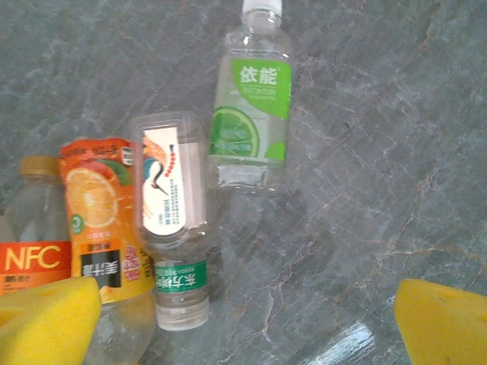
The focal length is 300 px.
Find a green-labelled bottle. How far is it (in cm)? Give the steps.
Position in the image: (251, 106)
Opposite edges: (216, 91), (291, 98)
Span in the image = √((291 - 216)² + (98 - 91)²) = 75 px
Physical span ≈ 5.5 cm
Distance = focal length · physical span / span in the image = 300 · 5.5 / 75 = 22.0 cm
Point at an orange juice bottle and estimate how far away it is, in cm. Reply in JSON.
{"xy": [99, 228], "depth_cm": 21.8}
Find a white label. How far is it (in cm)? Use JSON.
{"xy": [171, 220], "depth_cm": 21.1}
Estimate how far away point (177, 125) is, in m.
0.218
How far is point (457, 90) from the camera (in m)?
0.248
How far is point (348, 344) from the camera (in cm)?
24.3
